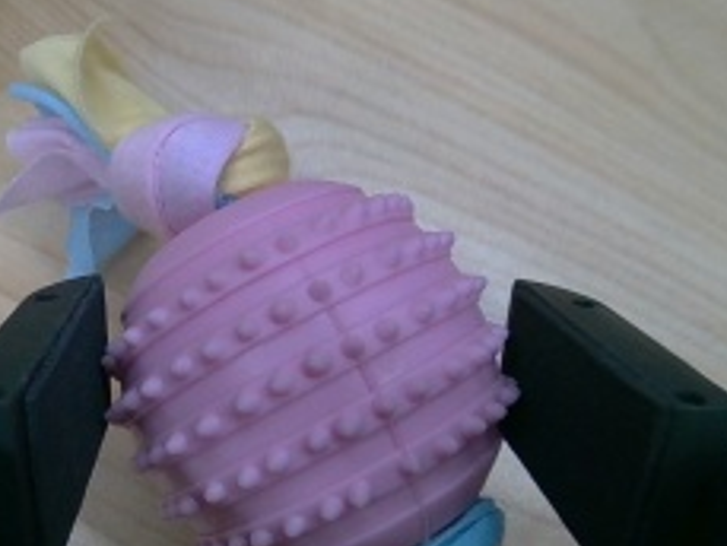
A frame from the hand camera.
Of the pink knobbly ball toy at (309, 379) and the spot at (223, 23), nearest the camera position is the pink knobbly ball toy at (309, 379).
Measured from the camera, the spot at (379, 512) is 8.0 cm away.
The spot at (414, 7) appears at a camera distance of 17.1 cm.
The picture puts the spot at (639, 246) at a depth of 16.5 cm.
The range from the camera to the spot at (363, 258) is 8.4 cm.
